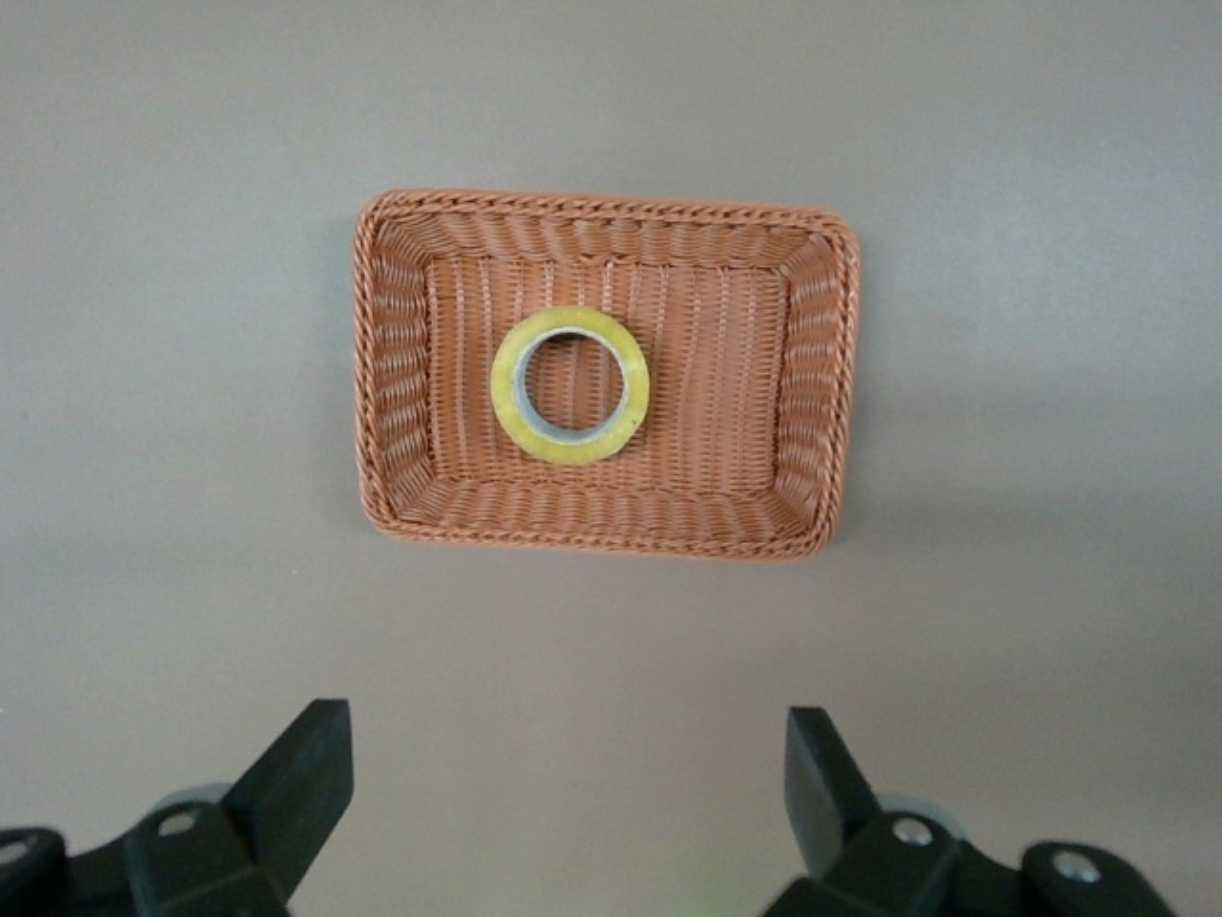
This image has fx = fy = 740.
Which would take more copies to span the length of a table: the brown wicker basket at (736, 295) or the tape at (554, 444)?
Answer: The tape.
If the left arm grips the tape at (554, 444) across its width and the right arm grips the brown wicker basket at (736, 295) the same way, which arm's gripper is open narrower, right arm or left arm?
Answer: Left arm.
